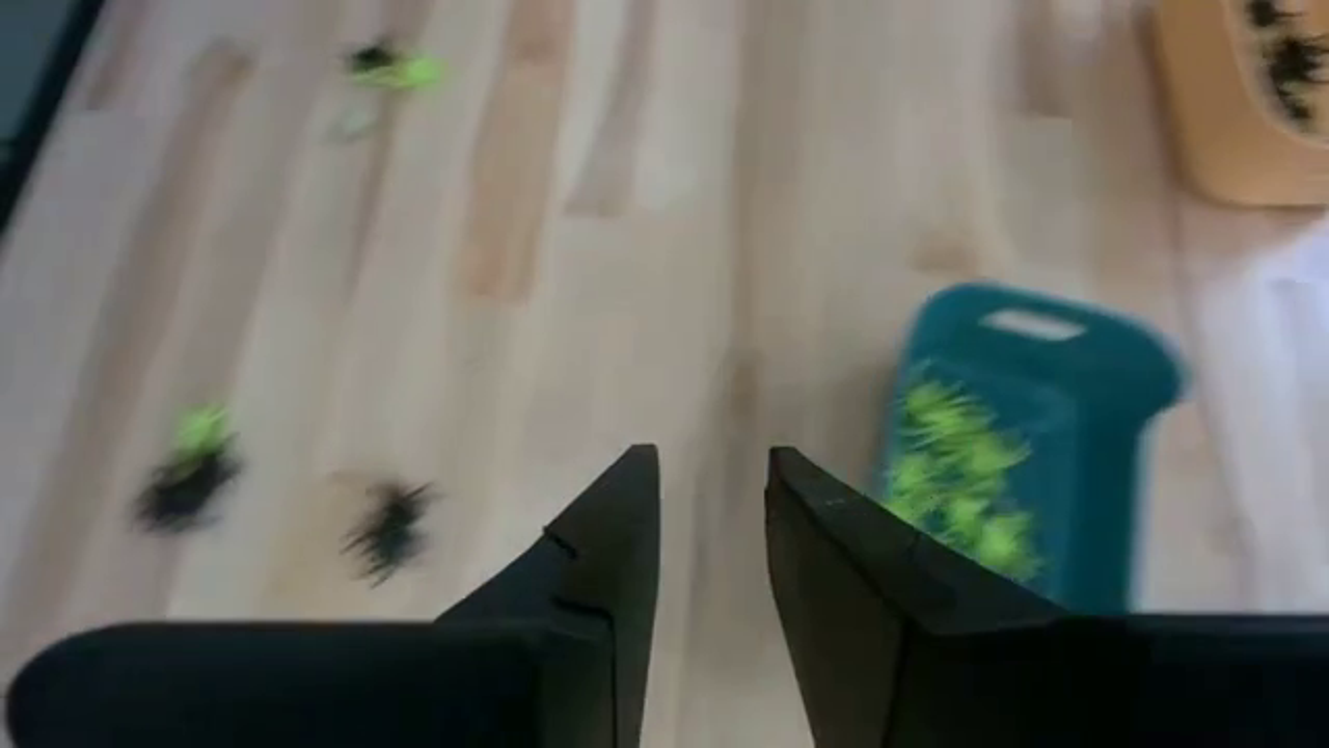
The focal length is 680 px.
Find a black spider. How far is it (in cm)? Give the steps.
Pixel: (385, 539)
Endpoints: (376, 585), (396, 483)
Apparent size = sqrt((396 - 376)**2 + (585 - 483)**2) = 104 px
True size ~ 4.3 cm
Distance = focal length * true size / apparent size = 680 * 4.3 / 104 = 28.1 cm
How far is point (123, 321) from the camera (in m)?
0.325
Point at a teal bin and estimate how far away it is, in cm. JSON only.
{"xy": [1053, 372], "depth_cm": 28.7}
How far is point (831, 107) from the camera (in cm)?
35.4
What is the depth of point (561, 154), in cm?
34.8
